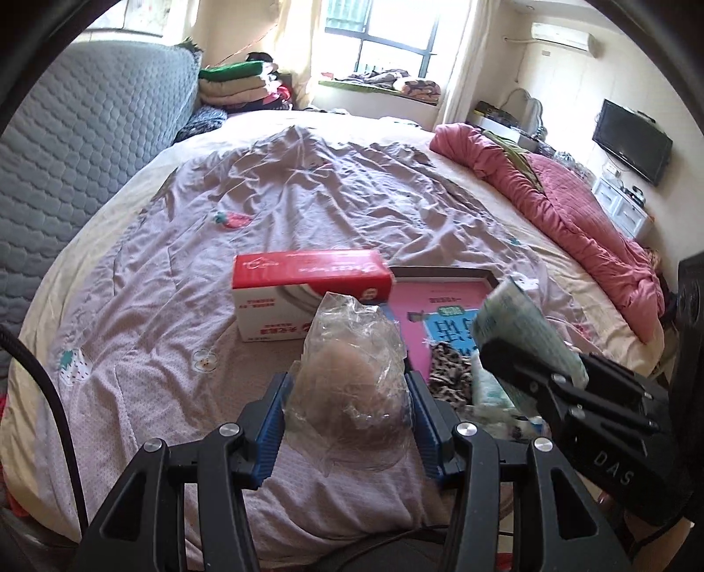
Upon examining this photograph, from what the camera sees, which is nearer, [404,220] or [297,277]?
[297,277]

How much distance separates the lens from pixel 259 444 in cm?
7.1

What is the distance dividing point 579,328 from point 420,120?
305.3 centimetres

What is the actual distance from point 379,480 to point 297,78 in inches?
109.27

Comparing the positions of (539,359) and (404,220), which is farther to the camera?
(404,220)

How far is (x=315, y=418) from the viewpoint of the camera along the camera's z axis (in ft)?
0.302

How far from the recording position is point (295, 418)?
0.314 feet

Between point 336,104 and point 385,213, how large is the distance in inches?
100.81

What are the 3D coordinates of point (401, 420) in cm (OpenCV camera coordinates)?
(2.0, 4.3, 9.6)

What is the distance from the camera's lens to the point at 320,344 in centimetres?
10.3

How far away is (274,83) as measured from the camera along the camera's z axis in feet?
5.127

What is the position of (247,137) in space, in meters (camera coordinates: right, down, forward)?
(-0.403, -0.673, 0.860)

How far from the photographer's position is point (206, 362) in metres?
0.271

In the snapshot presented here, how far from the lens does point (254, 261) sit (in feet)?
0.947

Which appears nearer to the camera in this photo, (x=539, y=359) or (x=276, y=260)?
(x=539, y=359)

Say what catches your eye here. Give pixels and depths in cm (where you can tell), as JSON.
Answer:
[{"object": "red-and-white carton", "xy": [307, 295], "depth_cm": 28.0}, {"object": "pink quilt", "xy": [572, 211], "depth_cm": 66.8}, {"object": "lilac bedspread", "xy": [307, 198], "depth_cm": 53.5}, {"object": "grey quilted headboard", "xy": [88, 145]}]

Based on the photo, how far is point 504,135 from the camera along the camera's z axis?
2.054 meters

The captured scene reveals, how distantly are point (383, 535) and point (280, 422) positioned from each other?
8.34 inches
